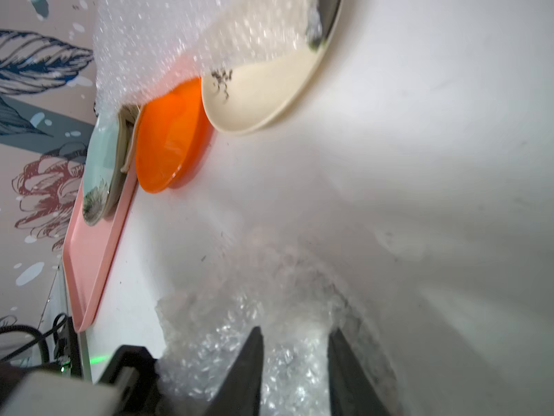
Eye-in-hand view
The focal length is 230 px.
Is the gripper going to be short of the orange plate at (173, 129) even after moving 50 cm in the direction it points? nope
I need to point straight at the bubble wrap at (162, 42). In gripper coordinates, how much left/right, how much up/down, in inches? Aligning the claw with the bubble wrap at (162, 42) in the gripper's own frame takes 5.5 in to the left and 4.8 in up.
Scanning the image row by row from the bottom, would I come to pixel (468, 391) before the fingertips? Yep.
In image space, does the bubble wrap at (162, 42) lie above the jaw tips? Yep.
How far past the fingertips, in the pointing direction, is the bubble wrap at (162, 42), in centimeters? The bubble wrap at (162, 42) is 22.3 cm ahead.
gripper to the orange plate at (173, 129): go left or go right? I'd say left.
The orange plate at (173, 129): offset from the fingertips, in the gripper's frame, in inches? Shift 5.9 in to the left, 1.6 in up and 9.0 in forward.
